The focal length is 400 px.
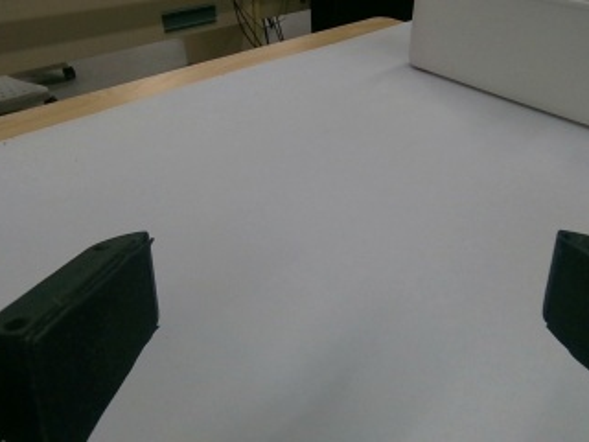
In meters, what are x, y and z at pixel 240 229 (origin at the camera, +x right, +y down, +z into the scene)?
(-0.033, 0.005, 0.245)

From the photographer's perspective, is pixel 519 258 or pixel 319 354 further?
pixel 519 258

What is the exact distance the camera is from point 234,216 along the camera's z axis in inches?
10.00

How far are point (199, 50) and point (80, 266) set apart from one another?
2.068 metres

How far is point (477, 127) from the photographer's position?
34.3 cm

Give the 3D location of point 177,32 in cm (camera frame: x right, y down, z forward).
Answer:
(-41.6, -67.3, 143.2)

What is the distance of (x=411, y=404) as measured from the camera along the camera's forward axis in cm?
16.4

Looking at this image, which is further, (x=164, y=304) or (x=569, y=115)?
(x=569, y=115)

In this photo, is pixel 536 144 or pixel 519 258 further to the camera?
pixel 536 144

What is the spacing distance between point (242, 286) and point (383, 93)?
27.1cm

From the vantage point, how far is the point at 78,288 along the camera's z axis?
0.068 m

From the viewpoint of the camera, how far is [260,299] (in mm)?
205

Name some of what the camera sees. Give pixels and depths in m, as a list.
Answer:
- bin (553, 63): 0.339 m

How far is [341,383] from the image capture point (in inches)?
6.74

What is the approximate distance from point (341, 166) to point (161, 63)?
2039 millimetres

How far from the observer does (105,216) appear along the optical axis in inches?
9.97

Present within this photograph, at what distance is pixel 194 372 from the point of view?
0.175 metres

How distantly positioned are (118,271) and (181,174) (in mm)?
221
